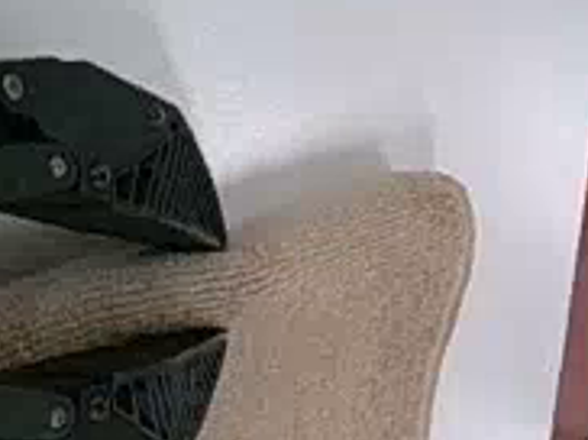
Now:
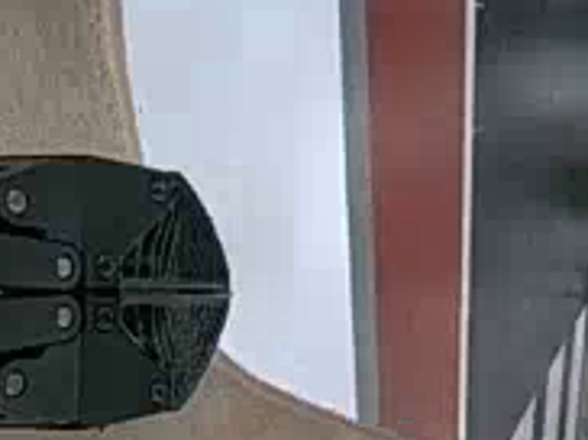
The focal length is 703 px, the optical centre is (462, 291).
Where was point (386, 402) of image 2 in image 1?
hidden
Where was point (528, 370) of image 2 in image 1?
out of view
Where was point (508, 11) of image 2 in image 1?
out of view
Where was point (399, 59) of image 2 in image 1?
out of view
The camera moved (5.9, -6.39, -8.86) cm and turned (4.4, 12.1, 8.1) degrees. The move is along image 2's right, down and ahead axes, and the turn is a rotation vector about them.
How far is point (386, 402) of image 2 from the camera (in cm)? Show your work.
Match in image 1: hidden, so can't triangulate
Depth by eye ≈ 286.5 cm
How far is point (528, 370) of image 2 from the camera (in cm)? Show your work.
Match in image 1: out of view, so can't triangulate
Depth by eye ≈ 486.6 cm
